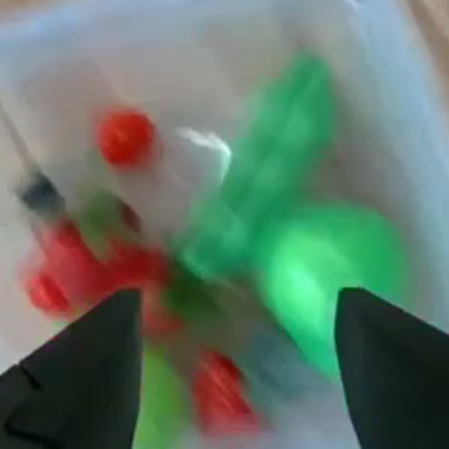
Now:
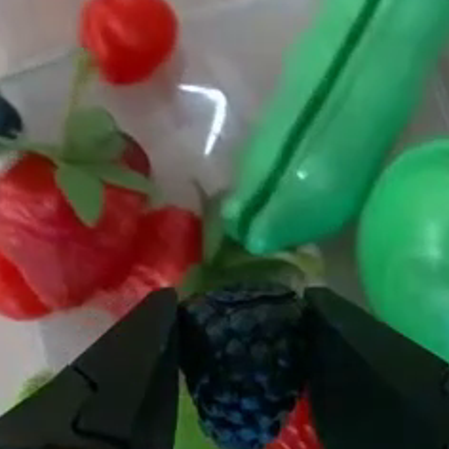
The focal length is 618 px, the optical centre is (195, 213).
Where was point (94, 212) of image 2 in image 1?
[103, 254]
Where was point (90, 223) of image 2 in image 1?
[101, 258]
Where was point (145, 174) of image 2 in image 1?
[136, 229]
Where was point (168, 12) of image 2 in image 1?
[151, 126]
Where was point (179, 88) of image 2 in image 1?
[160, 169]
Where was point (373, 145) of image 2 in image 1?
[274, 211]
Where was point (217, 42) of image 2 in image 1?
[185, 139]
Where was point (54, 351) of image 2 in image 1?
hidden
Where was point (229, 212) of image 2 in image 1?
[185, 251]
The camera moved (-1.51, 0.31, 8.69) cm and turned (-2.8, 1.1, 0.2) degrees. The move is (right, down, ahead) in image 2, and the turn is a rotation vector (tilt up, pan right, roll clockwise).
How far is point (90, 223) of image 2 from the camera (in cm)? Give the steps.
Match in image 1: (101, 258)
Lens distortion: small
Corrected for the turn = (101, 258) rotated by (2.8, -1.1, -0.2) degrees = (89, 228)
Parallax in y = 228 - 223 = 5 px, too small to triangulate
Estimated depth ≈ 13.6 cm
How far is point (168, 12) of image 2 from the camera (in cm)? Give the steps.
Match in image 1: (151, 126)
Lens distortion: small
Corrected for the turn = (151, 126) rotated by (2.8, -1.1, -0.2) degrees = (138, 95)
Parallax in y = 95 - 12 = 83 px
Pixels from centre = 95 - 213 = -118 px
Depth = (focal length * move down - pixels from centre * move ahead) / parallax = (618 * 0.31 - (-118) * 8.69) / 83 = (191.58 - (-1025.42)) / 83 = 1217 / 83 = 14.7 cm
